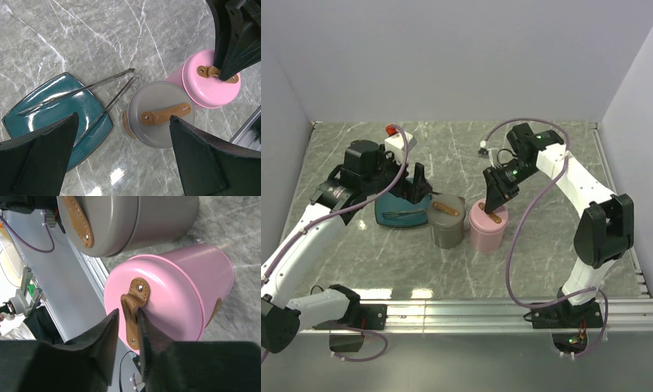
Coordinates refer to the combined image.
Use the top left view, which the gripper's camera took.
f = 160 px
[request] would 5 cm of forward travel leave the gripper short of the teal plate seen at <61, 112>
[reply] yep
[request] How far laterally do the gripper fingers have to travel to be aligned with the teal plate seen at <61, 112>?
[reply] From here, 14.8 cm left.
